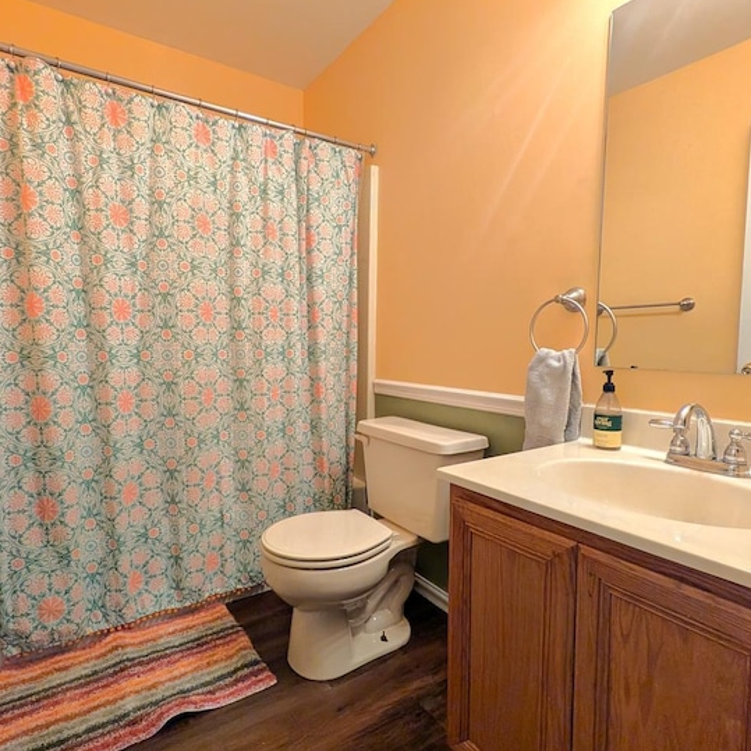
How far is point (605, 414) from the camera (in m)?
1.154
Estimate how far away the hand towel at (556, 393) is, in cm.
124.6
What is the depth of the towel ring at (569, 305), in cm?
129.0
